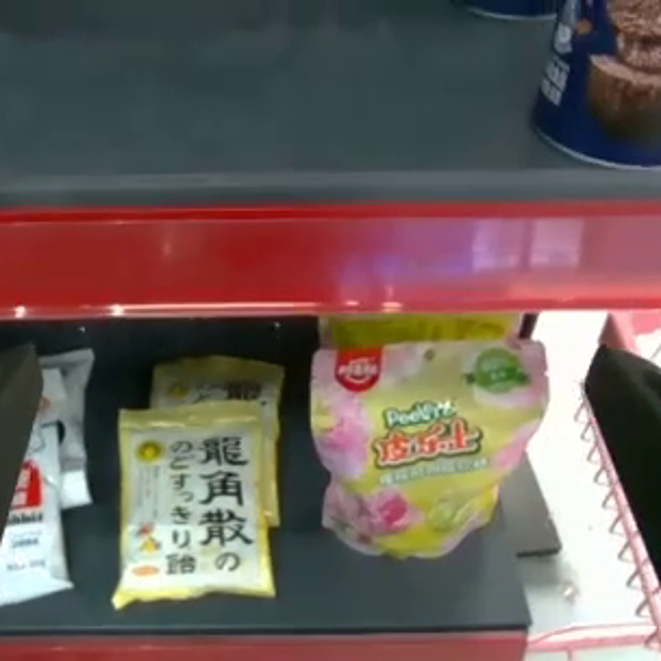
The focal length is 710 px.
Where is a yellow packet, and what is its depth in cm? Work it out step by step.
Location: (194, 501)
Edges: (186, 405), (194, 597)
Apparent span = sqrt((194 - 186)^2 + (597 - 405)^2) = 192 px
Real span: about 17.6 cm
Distance = focal length * real span / apparent span = 710 * 17.6 / 192 = 65.1 cm
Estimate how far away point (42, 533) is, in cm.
60.5
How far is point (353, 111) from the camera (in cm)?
28.2
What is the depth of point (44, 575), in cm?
59.0
